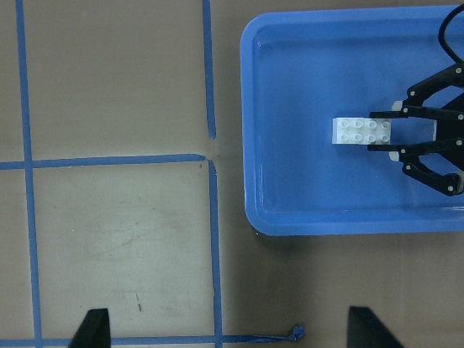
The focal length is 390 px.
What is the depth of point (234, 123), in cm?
49.8
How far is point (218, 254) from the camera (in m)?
0.507
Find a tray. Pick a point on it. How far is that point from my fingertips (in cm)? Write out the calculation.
Where the fingertips would meet: at (230, 311), depth ≈ 16.0 cm
Tray: at (317, 65), depth ≈ 48.9 cm
Ahead = object depth - fingertip depth = 48.9 - 16.0 = 32.9 cm
Right of the fingertips ≈ 13.3 cm
Down from the fingertips ≈ -18.9 cm
Total distance = sqrt(ahead^2 + right^2 + down^2) = sqrt(32.9^2 + 13.3^2 + (-18.9)^2) = 40.2 cm
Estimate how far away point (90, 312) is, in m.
0.139
